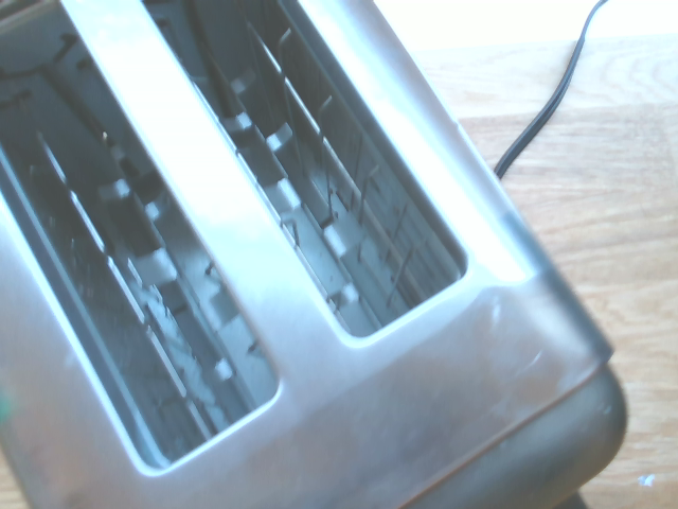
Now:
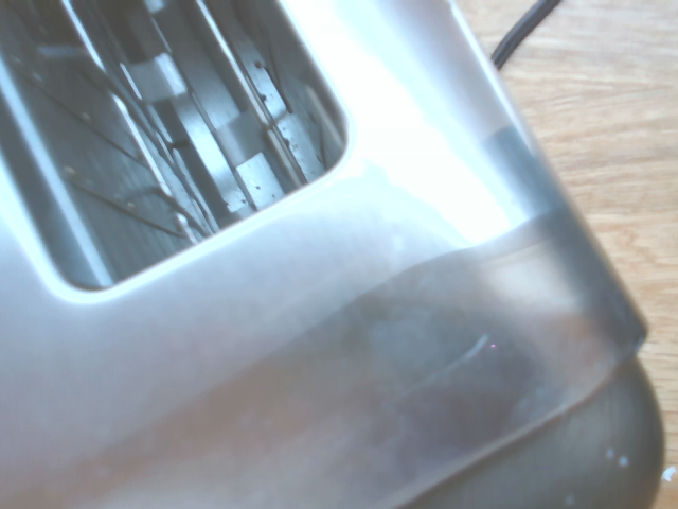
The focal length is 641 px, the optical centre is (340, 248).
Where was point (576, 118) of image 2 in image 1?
[557, 216]
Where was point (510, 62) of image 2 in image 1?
[505, 177]
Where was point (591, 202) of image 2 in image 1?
[573, 276]
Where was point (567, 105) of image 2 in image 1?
[549, 207]
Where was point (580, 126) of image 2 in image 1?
[559, 222]
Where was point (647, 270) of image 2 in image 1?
[619, 327]
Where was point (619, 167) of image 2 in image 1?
[591, 250]
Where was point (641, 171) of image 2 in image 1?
[607, 253]
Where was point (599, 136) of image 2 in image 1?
[574, 228]
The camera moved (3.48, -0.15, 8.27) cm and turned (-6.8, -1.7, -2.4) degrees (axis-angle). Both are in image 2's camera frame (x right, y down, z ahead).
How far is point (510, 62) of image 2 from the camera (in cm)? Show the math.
Same point in image 1: (505, 177)
Lens distortion: small
With the camera's turn undone = (505, 177) rotated by (6.8, 1.7, 2.4) degrees = (534, 105)
Parallax in y = 105 − 62 = 43 px
Pixels from centre = 105 − 248 = -143 px
Depth = (focal length × move down − pixels from centre × move ahead) / parallax = (641 × (-0.15) − (-143) × 8.27) / 43 = (-96.15 − (-1182.61)) / 43 = 1086.46 / 43 = 25.3 cm
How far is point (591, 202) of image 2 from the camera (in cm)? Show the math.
Same point in image 1: (573, 276)
Lens distortion: small
With the camera's turn undone = (573, 276) rotated by (6.8, 1.7, 2.4) degrees = (595, 210)
Parallax in y = 210 − 202 = 8 px, too small to triangulate
Depth by eye ≈ 25.2 cm
